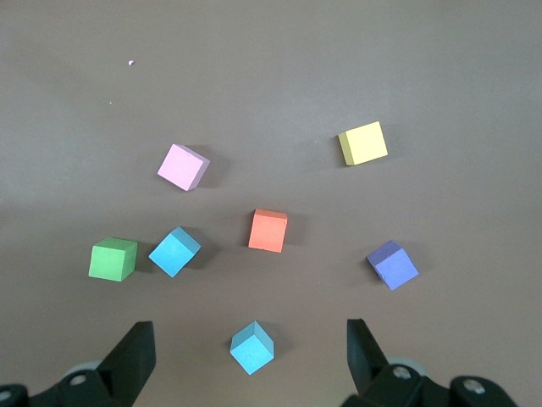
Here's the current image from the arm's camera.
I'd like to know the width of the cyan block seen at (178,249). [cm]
Close to 7.7 cm.
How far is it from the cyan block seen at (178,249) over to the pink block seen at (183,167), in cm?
That's roughly 14.6 cm.
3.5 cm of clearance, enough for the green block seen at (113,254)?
nope
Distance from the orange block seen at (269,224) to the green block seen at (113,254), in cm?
It comes to 28.4 cm.
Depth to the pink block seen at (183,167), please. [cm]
Approximately 56.1 cm.
